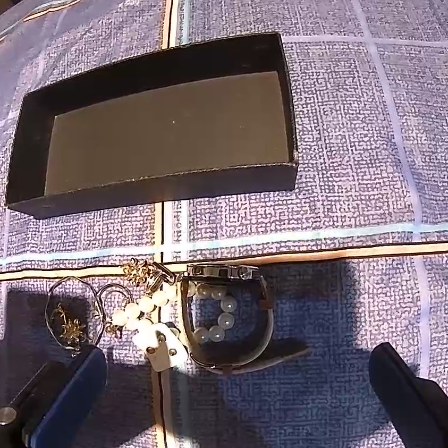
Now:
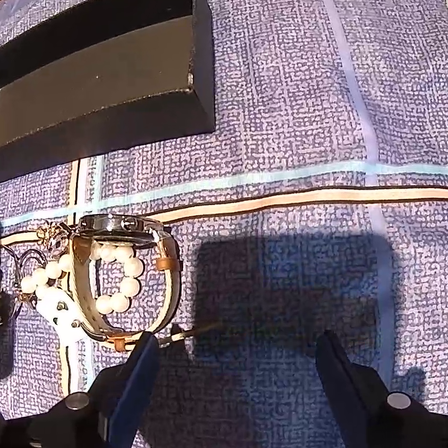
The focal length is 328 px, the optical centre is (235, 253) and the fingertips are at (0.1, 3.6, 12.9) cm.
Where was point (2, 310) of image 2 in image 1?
[83, 340]
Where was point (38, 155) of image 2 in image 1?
[122, 197]
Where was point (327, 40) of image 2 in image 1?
[383, 113]
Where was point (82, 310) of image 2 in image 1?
[184, 341]
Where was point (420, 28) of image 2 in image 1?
out of view
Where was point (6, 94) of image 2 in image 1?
[65, 122]
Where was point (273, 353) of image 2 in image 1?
[347, 369]
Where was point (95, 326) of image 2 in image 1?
[198, 354]
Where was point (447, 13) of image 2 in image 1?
out of view
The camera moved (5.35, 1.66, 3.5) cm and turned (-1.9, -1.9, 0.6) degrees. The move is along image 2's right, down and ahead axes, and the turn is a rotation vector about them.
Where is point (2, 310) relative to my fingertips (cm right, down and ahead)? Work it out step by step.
Same point in image 1: (83, 340)
Lens distortion: too large to triangulate
Depth ~ 17.3 cm
Right of the camera ~ -15.3 cm
Down from the camera ~ 3.8 cm
Offset = (right, down, depth) - fingertips = (-15.3, 3.8, 17.3) - (0.1, 3.6, 12.9) = (-15.4, 0.2, 4.4) cm
If I closed now, would that point be between the fingertips? no
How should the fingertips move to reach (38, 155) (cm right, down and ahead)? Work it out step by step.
Same point in image 1: (122, 197)
Lens distortion: too large to triangulate
Depth ~ 16.2 cm
Right of the camera ~ -11.6 cm
Down from the camera ~ -5.7 cm
Offset = (right, down, depth) - fingertips = (-11.6, -5.7, 16.2) - (0.1, 3.6, 12.9) = (-11.7, -9.3, 3.3) cm
If I closed now, would that point be between the fingertips? no
